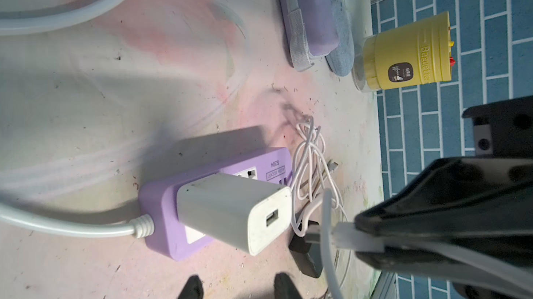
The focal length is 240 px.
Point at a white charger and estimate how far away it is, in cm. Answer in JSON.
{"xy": [237, 209], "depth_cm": 13.1}
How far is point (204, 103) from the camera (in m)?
0.217
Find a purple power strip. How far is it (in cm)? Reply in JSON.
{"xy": [271, 161], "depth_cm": 23.8}
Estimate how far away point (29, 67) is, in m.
0.130
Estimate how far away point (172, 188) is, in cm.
15.9
